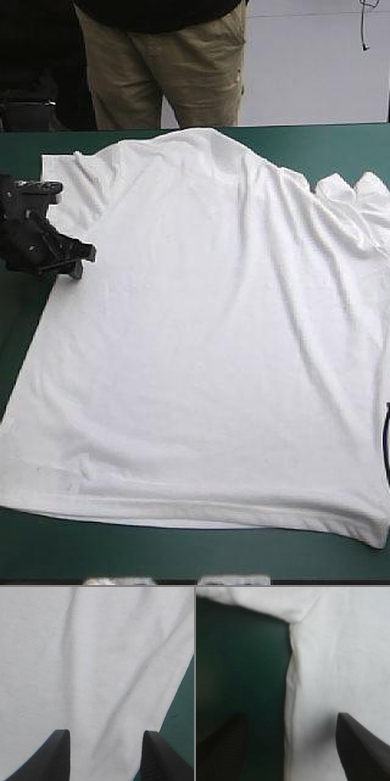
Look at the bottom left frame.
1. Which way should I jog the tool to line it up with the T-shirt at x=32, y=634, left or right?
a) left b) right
a
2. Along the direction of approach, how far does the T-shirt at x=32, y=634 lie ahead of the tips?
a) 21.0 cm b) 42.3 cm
a
